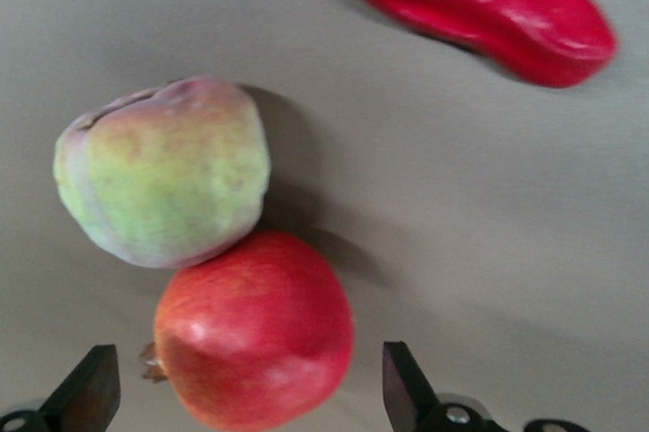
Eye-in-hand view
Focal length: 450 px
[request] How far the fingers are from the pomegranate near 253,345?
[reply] It's 0.013 m.
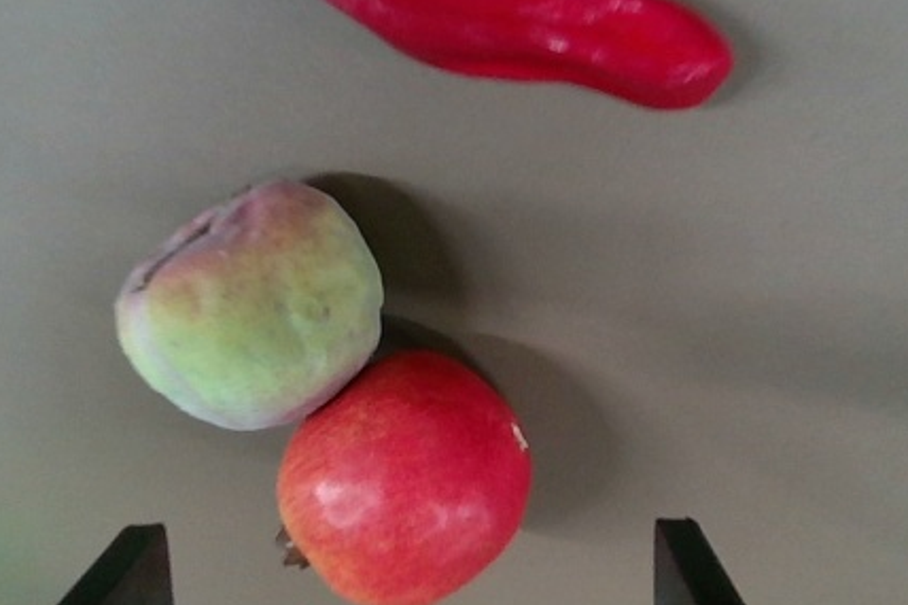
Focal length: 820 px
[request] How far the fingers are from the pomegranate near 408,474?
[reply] It's 0.070 m.
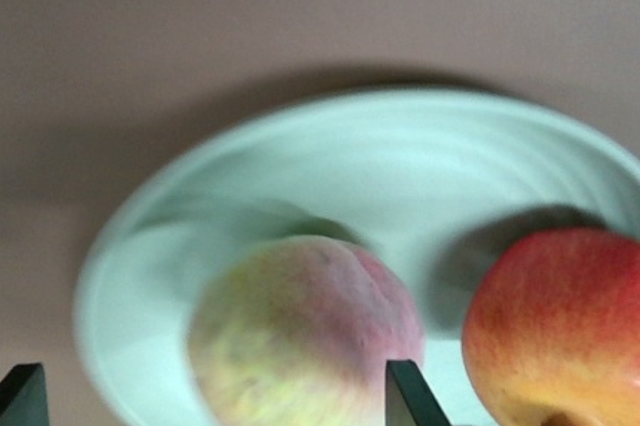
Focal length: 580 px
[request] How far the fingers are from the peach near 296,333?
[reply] It's 0.026 m.
